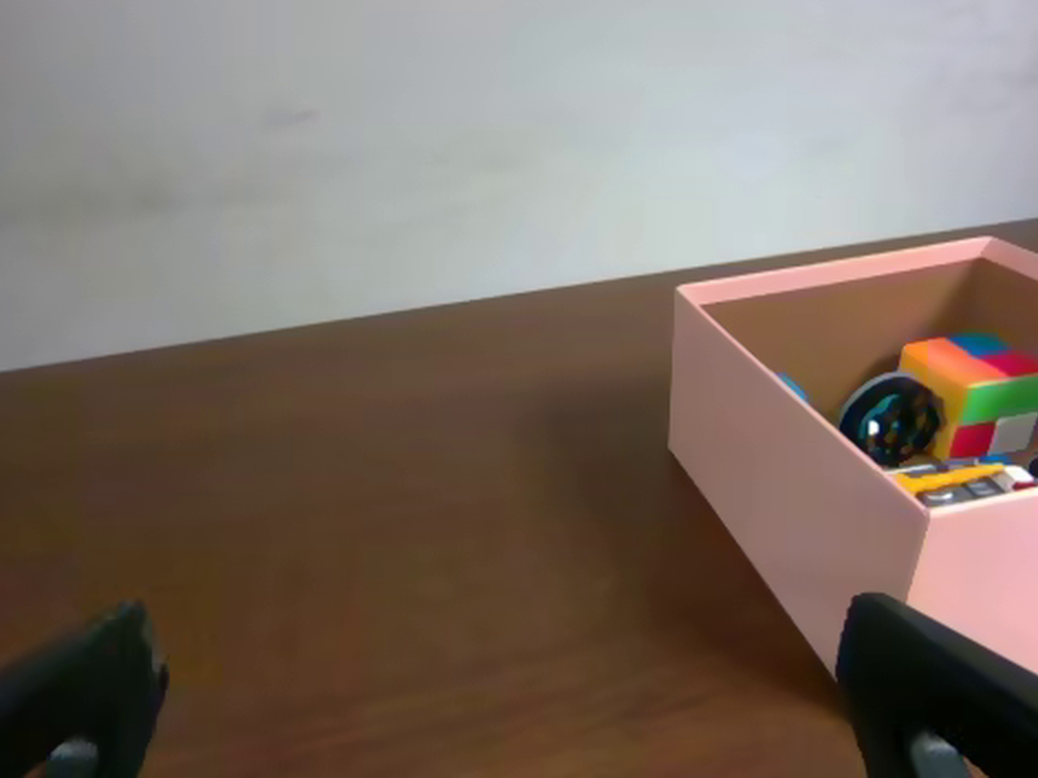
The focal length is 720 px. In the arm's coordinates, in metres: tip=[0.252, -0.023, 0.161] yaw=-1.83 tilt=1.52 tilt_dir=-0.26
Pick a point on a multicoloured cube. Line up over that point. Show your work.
Multicoloured cube: pixel (986, 380)
Spot straight below the gripper: below the picture
Error right in the picture ≈ 0.238 m
Error up in the picture ≈ 0.249 m
Picture right, in the arm's axes = (cos(yaw), sin(yaw)) = (cos(-1.83), sin(-1.83)) = (-0.256, -0.967)
Picture up, in the arm's axes = (-sin(yaw), cos(yaw)) = (0.967, -0.256)
Move = error right · picture right + error up · picture up = 0.238 · (-0.256, -0.967) + 0.249 · (0.967, -0.256) = (0.180, -0.294) m
Goal = tip + move = (0.252, -0.023) + (0.180, -0.294) = (0.432, -0.317) m
Distance to move = √(0.180² + (-0.294)²) = 0.345 m
Lined up before the move (within 0.02 m)? 0.345 ≥ 0.02, so no
